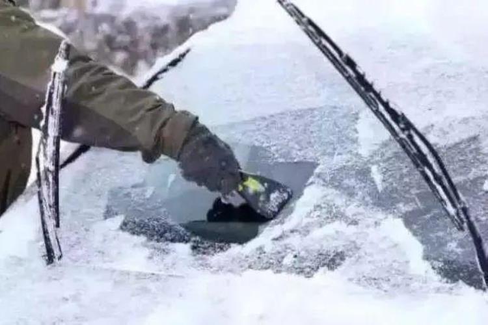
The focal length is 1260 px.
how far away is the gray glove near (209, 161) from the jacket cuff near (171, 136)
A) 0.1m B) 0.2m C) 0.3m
A)
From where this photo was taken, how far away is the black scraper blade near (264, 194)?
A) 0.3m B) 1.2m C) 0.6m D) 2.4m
D)
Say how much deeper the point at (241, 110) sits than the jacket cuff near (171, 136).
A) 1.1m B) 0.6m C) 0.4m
C)
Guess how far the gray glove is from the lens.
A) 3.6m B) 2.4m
B)
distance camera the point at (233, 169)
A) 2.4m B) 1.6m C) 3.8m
A)
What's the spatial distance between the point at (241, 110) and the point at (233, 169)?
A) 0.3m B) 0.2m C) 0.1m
A)
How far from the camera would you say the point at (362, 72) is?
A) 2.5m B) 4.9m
A)
